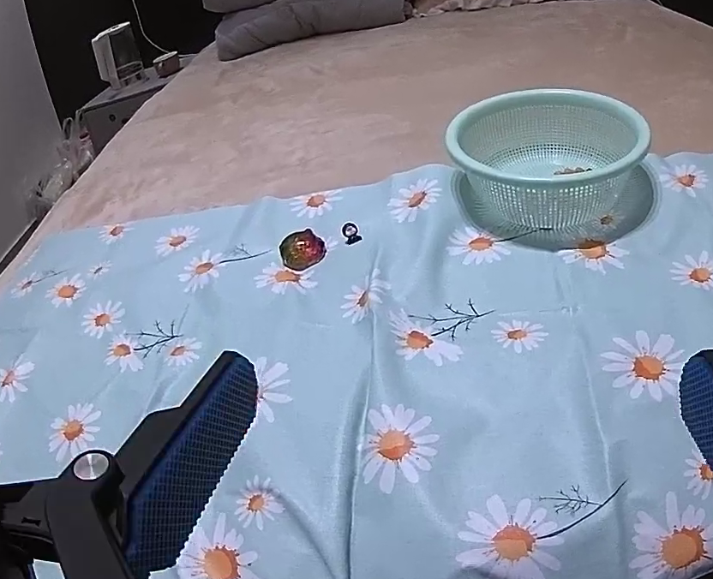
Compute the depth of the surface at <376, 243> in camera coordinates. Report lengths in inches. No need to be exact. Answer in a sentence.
In camera coordinates, the surface at <376, 243> has a depth of 20 inches.
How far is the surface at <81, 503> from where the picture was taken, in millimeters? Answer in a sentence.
From the lens, the surface at <81, 503> is about 70 millimeters away.
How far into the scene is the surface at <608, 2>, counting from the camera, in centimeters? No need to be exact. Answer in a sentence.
The surface at <608, 2> is at a depth of 122 centimeters.
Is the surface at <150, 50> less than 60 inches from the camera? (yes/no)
No
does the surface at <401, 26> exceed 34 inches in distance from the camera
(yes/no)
Yes
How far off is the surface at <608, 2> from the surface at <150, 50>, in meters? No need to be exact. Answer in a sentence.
Measured in 3D, the distance from the surface at <150, 50> to the surface at <608, 2> is 1.70 meters.
